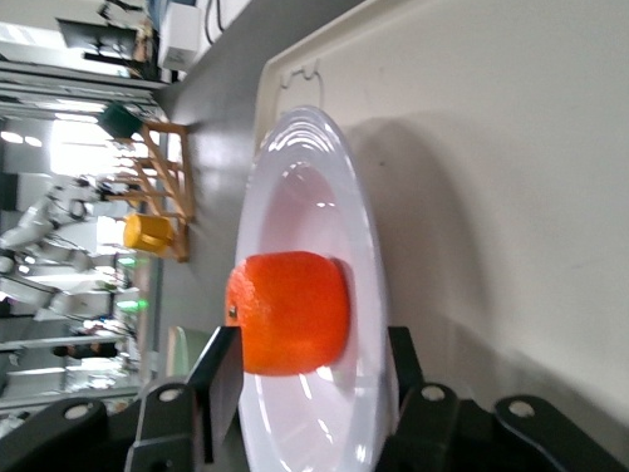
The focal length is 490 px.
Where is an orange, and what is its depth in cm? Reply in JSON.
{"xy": [290, 311], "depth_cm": 23.3}
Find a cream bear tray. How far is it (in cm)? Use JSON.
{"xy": [556, 136], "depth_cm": 14.4}
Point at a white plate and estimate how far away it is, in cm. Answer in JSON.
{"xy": [305, 180], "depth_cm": 27.7}
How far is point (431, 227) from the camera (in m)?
0.20
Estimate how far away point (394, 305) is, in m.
0.22
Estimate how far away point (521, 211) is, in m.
0.15
